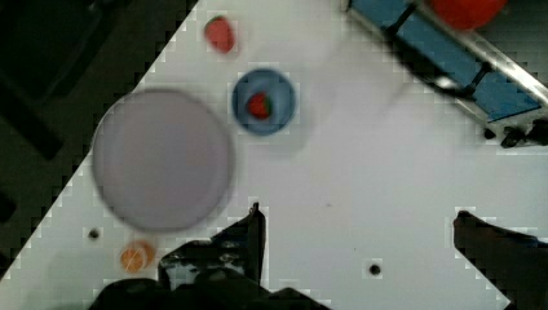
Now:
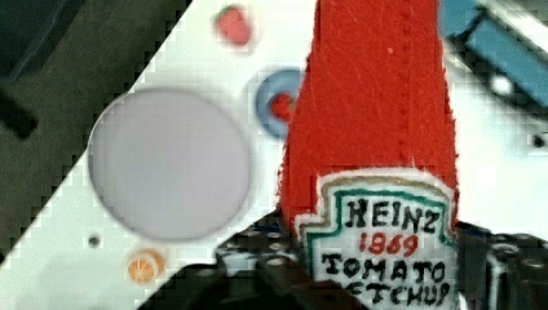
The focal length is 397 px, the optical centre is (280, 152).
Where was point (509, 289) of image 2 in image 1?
on the gripper
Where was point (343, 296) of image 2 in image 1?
on the gripper
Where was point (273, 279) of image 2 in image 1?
on the gripper
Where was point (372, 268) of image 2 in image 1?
out of view
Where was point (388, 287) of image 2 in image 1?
out of view
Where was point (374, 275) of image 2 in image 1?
out of view
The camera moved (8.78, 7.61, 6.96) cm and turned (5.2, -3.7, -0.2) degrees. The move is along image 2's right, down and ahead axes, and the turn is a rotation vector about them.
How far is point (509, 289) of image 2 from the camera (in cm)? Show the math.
Match in image 1: it moves with the camera, so can't triangulate
Depth by eye ≈ 11.0 cm
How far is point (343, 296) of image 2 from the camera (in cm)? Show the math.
Match in image 1: it moves with the camera, so can't triangulate
Depth by eye ≈ 8.4 cm
